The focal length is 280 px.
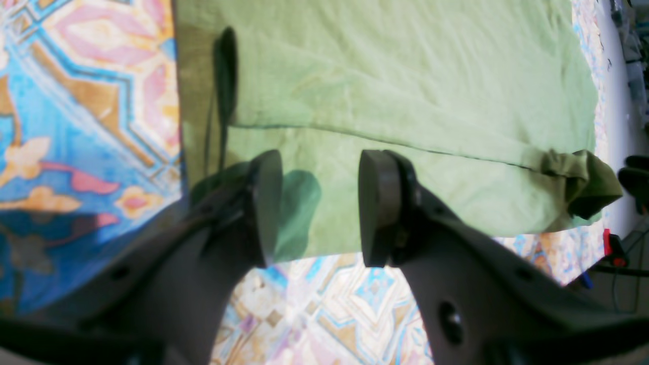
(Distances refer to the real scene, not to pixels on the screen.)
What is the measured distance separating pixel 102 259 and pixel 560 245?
522mm

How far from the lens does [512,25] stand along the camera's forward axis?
1.013 ft

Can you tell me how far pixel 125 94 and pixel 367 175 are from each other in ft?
0.336

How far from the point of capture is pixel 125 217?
0.110 metres

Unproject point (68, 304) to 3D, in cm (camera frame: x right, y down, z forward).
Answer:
(-5.0, 2.3, 5.2)

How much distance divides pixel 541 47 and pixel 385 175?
1.365 ft

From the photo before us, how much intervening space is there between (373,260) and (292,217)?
0.067m

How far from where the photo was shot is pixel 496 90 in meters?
0.288

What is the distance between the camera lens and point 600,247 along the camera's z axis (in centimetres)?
54.5

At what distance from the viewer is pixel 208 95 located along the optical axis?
0.128m

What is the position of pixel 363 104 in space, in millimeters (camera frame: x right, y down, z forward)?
(22, -53, 181)

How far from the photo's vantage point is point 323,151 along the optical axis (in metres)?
0.165

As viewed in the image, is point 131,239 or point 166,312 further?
point 131,239

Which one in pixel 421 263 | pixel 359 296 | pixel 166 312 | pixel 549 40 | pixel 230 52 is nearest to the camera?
pixel 166 312

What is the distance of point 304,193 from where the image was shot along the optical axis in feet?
0.516

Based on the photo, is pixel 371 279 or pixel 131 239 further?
pixel 371 279

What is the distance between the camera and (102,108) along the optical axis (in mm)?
106

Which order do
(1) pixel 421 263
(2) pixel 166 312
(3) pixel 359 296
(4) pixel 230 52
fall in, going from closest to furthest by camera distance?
(2) pixel 166 312, (1) pixel 421 263, (4) pixel 230 52, (3) pixel 359 296

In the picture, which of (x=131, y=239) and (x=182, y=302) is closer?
(x=182, y=302)

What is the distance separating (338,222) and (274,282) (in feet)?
0.168

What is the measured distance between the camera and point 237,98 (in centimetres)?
13.2

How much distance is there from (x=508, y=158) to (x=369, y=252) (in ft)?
0.893

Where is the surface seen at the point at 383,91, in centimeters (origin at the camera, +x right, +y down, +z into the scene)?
(3.7, -6.5, 19.2)
